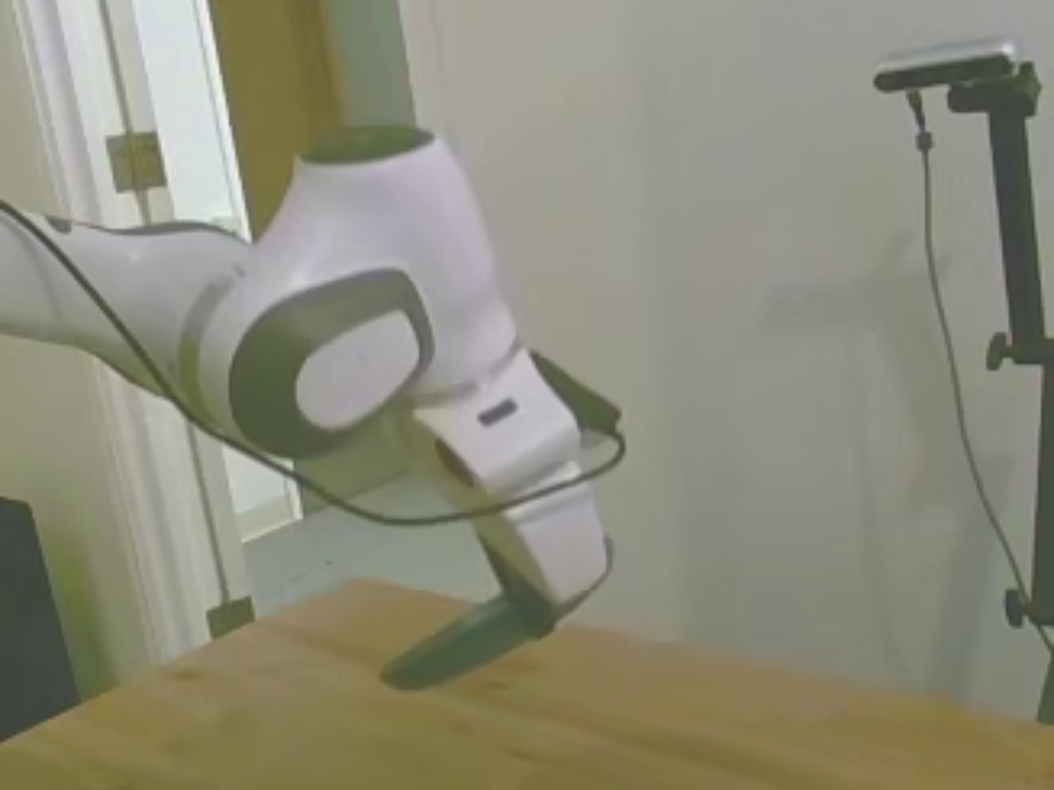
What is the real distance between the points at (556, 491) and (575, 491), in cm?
1.1
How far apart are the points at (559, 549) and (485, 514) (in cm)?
7.0
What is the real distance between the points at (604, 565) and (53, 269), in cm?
31.9
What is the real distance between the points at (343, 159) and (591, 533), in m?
0.23
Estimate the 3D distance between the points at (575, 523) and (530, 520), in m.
0.03
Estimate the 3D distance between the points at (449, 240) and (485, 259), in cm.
2.9
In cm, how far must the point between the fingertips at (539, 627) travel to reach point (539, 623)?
1.5
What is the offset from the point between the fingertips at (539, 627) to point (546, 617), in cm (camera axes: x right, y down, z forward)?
0.4, -0.8, -1.4
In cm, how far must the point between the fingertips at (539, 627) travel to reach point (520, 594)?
5.1
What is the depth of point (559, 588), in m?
0.68
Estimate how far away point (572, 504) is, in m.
0.67
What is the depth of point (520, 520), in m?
0.66
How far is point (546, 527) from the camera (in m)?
0.66
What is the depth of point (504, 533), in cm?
70.6
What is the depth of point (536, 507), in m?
0.66
